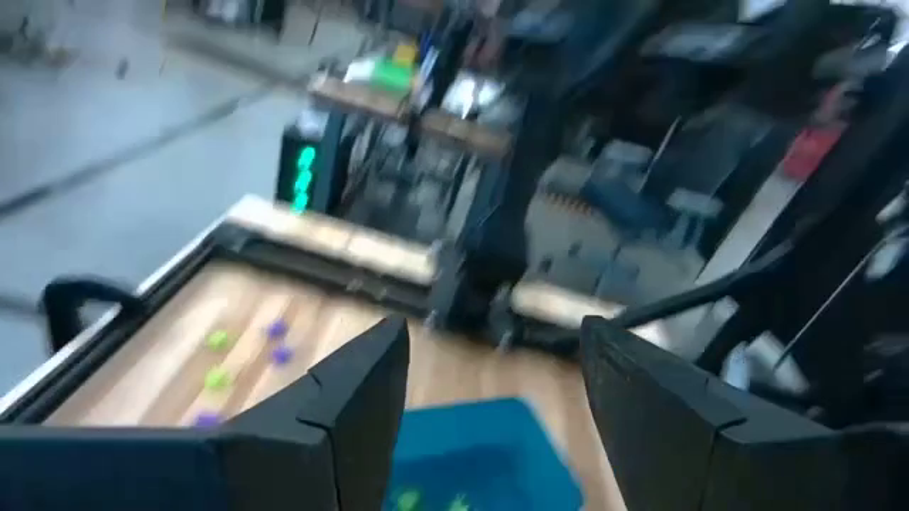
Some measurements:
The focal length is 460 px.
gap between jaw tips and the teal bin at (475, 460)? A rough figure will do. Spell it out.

forty-two centimetres

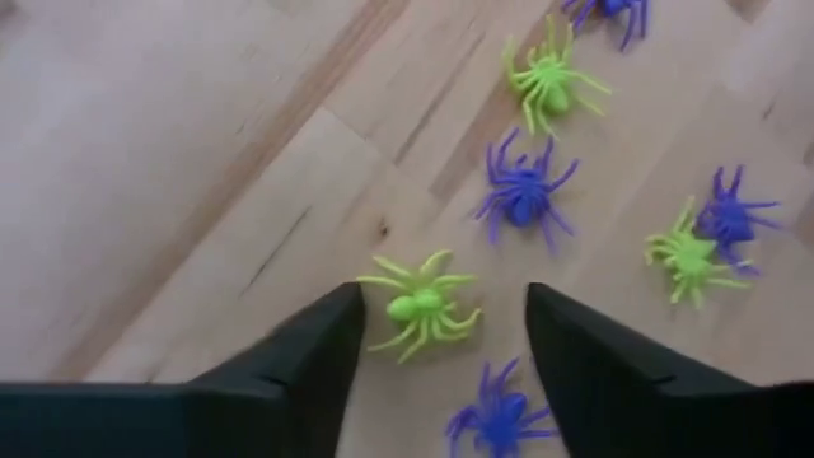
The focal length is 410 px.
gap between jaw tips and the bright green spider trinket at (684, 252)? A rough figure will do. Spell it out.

eight centimetres

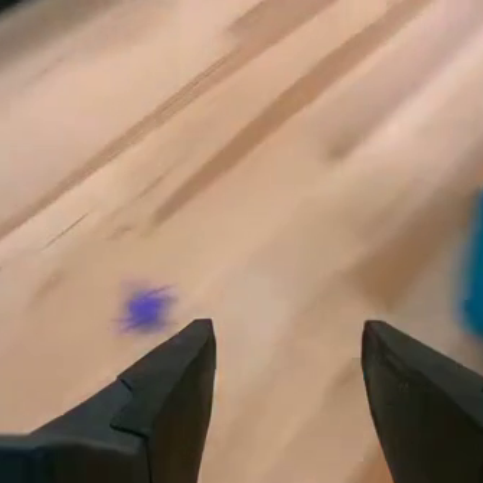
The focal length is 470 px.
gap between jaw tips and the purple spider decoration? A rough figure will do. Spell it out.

sixteen centimetres

